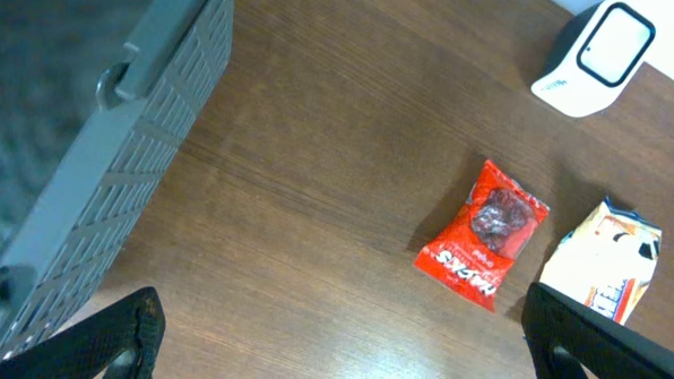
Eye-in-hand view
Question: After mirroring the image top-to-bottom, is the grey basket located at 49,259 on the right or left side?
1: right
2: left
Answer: 2

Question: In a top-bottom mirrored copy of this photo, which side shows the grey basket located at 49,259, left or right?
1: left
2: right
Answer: 1

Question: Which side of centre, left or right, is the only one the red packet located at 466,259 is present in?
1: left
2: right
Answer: 2

